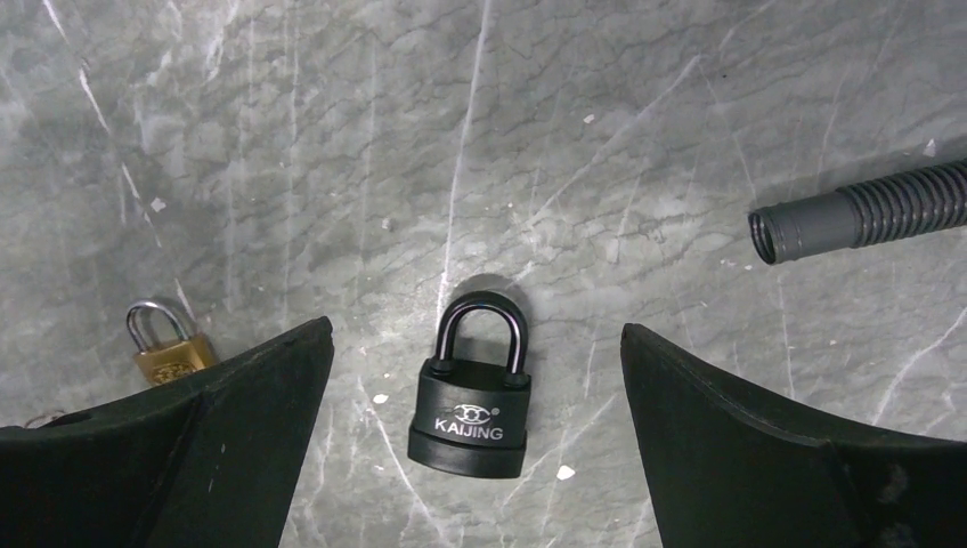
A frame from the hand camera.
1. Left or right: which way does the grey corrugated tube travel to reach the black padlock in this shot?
Left.
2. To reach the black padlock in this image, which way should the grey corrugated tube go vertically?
Down.
